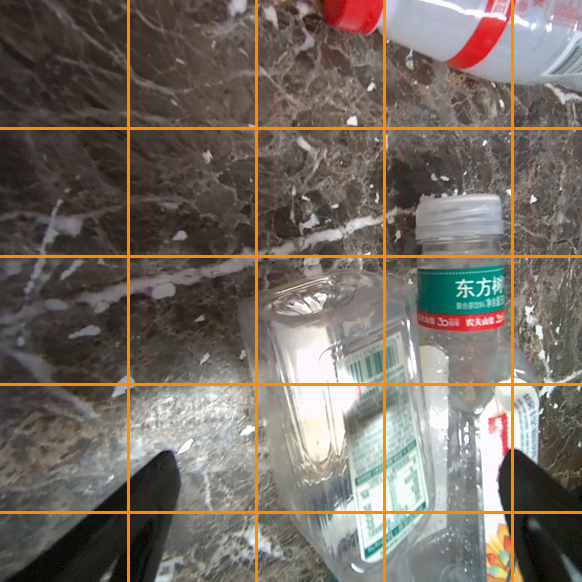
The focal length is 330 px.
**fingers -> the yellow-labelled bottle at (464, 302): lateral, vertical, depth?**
6.0 cm right, 1.3 cm up and 6.7 cm forward to get there.

